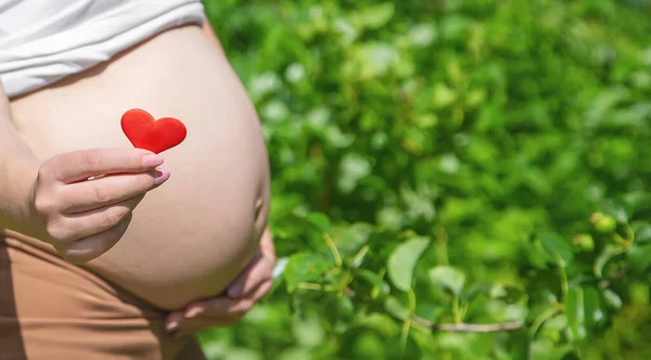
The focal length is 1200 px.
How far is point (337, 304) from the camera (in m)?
1.160
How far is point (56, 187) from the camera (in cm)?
75.9
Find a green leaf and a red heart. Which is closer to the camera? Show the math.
Green leaf: at (406, 261), depth ≈ 111.6 cm
Red heart: at (152, 130), depth ≈ 78.2 cm
Depths: 78.2 < 111.6
Closer to the camera: red heart
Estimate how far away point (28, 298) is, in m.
0.916
